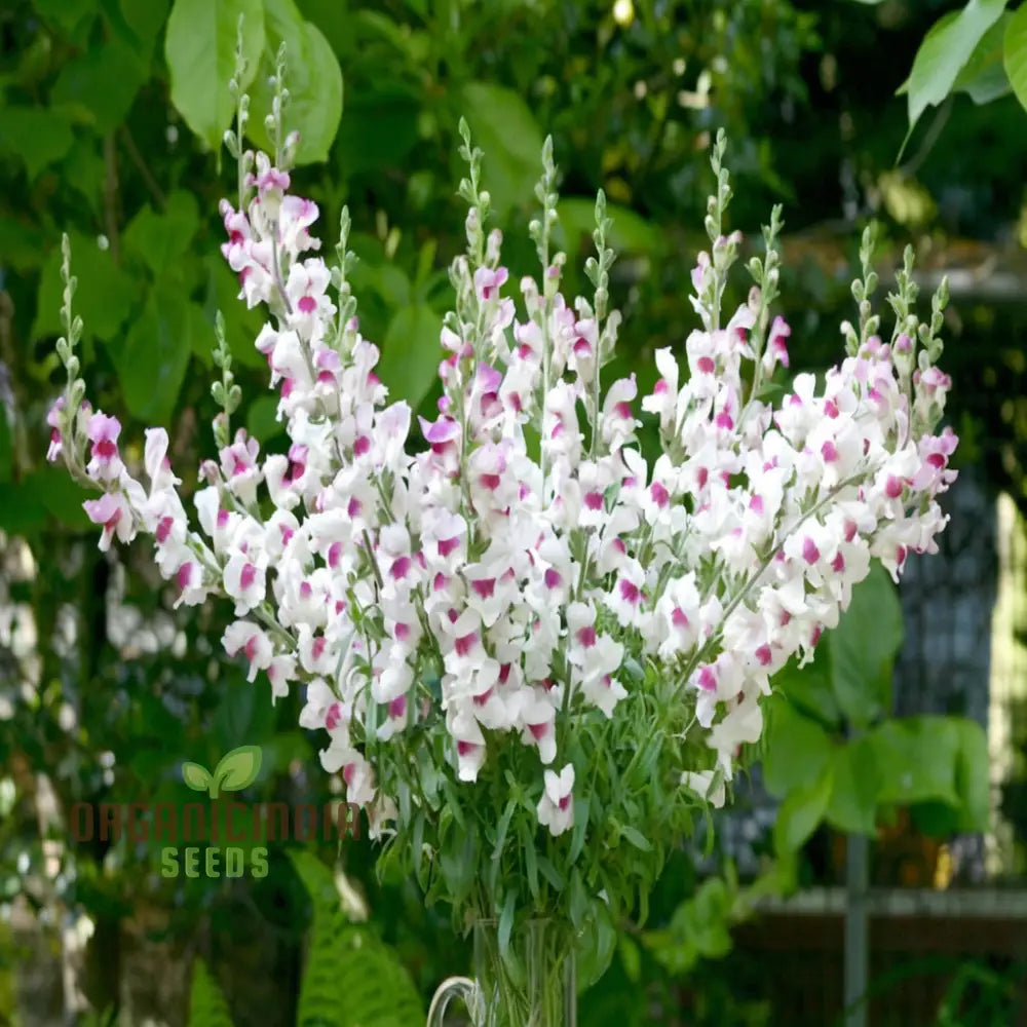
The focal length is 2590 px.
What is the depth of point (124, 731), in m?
2.219
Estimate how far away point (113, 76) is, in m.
1.807
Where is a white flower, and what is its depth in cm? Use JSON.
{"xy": [558, 801], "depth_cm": 127.4}
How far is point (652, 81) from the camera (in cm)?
237.4
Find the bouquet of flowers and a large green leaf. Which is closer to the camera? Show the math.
Bouquet of flowers: at (530, 539), depth ~ 127.0 cm
Large green leaf: at (866, 648), depth ~ 193.5 cm
Depths: 127.0 < 193.5
Closer: bouquet of flowers
